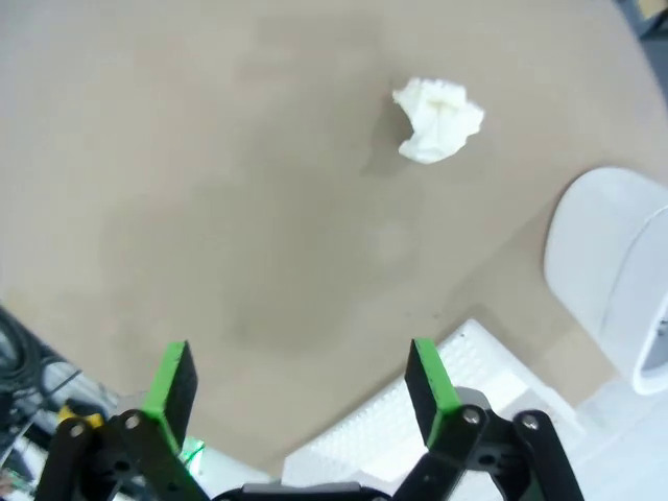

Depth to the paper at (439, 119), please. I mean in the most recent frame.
20.5 cm
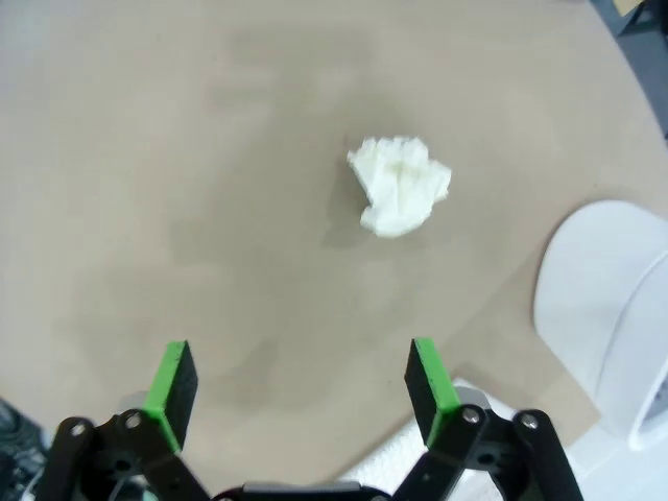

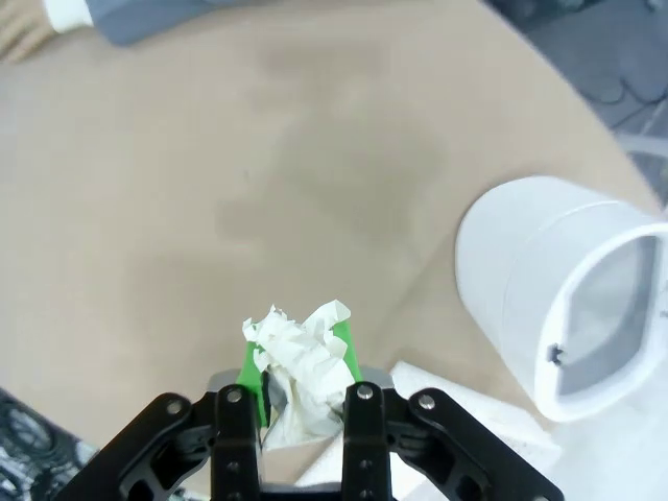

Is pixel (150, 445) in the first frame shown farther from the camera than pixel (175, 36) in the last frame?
no
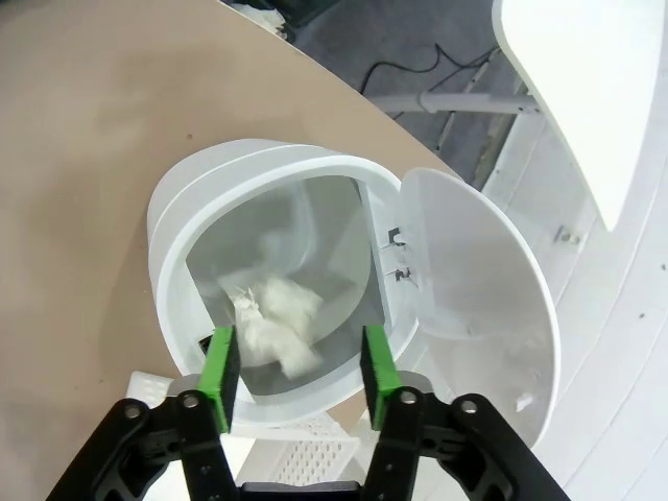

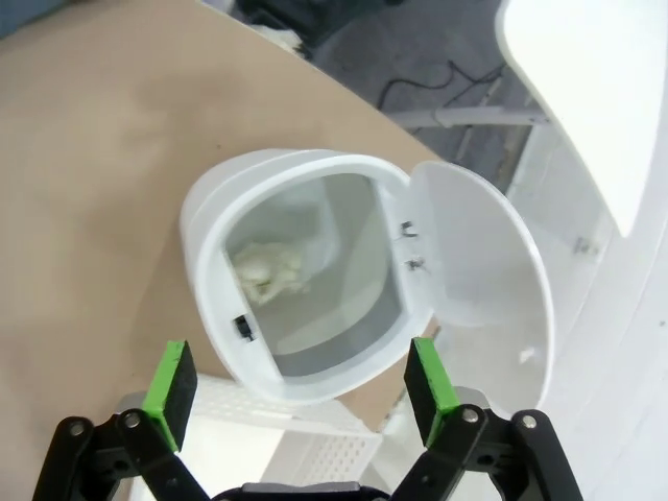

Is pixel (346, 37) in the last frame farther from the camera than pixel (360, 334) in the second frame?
yes
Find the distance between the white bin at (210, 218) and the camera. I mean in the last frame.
16.3 cm
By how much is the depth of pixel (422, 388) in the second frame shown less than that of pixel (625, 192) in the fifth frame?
50.9 cm
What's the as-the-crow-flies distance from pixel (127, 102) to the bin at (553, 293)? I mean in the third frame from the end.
29.8 cm
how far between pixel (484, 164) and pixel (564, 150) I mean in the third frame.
8.0 cm
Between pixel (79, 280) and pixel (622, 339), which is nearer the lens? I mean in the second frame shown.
pixel (622, 339)
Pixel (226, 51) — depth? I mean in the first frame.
20.9 cm
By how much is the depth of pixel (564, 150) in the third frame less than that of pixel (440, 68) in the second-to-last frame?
108.0 cm
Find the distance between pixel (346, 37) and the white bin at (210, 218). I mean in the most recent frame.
122.8 cm
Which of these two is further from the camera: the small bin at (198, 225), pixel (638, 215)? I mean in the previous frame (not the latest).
pixel (638, 215)
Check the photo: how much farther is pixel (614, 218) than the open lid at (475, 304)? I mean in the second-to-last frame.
56.0 cm
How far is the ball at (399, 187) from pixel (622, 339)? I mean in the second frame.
15.8 cm
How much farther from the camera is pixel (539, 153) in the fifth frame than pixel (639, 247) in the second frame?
137.5 cm
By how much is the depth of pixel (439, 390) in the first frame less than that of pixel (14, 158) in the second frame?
7.6 cm
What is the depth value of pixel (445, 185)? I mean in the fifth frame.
14.6 cm
